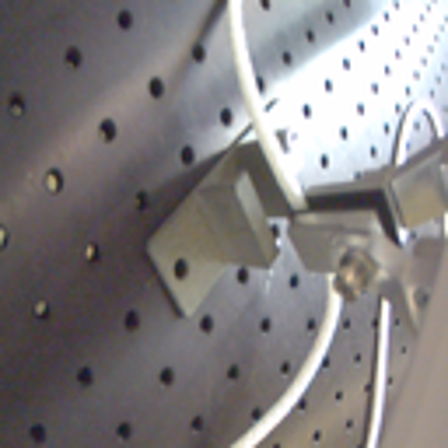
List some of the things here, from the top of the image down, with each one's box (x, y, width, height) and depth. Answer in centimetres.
perforated metal panel: [0, 0, 448, 448]; 13.0 cm
white cable: [228, 0, 76, 210]; 13.0 cm
white cable: [364, 98, 80, 350]; 27.9 cm
metal bracket: [147, 144, 143, 171]; 14.5 cm

